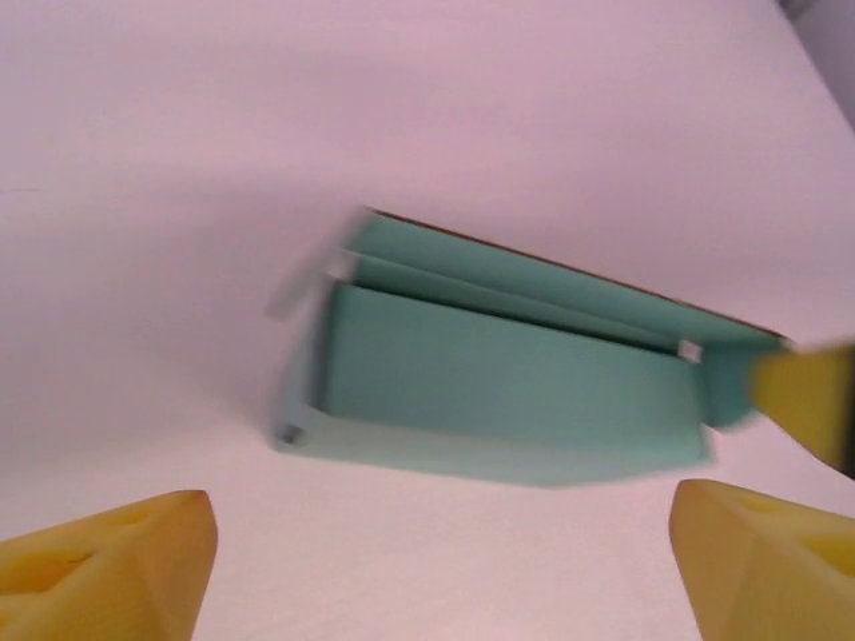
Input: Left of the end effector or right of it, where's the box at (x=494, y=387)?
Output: Right
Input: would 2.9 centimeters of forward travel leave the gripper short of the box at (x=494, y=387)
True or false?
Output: True
